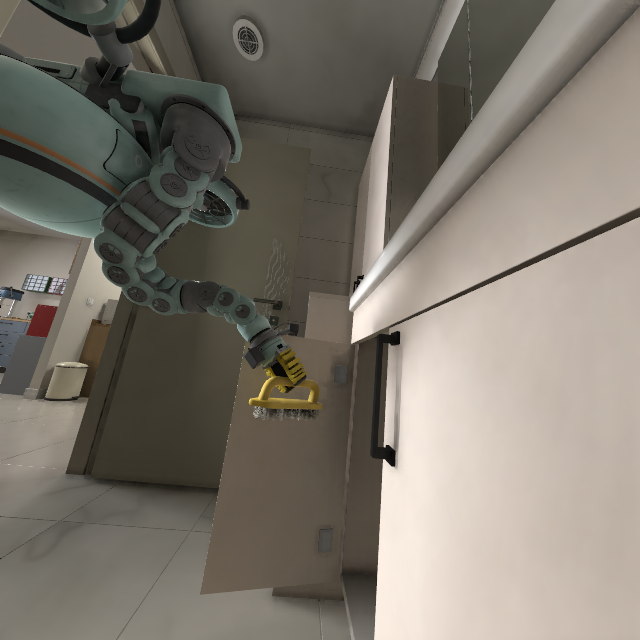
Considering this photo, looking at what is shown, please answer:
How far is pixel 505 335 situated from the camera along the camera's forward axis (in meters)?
0.162

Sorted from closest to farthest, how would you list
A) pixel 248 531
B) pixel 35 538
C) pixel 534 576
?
pixel 534 576
pixel 248 531
pixel 35 538

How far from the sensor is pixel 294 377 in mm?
477

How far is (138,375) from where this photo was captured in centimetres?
116.7

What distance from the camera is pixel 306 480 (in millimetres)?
591

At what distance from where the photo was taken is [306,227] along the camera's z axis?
1.588 metres

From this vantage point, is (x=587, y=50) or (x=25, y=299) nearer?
(x=587, y=50)

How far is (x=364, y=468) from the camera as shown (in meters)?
0.623

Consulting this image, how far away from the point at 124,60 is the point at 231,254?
93.6 cm

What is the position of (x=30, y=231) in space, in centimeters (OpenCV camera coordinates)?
(-564.5, -172.6, 447.2)

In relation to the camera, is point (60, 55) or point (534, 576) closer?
point (534, 576)

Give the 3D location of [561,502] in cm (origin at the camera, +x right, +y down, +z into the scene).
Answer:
(12.3, 9.3, 11.7)

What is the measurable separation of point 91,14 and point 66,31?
227.7cm

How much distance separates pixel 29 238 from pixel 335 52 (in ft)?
21.859

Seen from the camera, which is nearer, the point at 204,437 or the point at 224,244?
the point at 204,437

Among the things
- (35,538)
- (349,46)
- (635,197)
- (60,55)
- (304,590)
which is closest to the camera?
(635,197)

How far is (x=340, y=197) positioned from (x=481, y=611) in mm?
1851

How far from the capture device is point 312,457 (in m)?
0.604

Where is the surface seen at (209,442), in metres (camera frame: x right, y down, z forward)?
(-0.545, 0.604, 1.130)

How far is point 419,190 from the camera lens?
927 mm

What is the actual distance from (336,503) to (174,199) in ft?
2.592

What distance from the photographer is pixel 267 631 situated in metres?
0.542

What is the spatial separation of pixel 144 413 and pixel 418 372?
4.486 ft
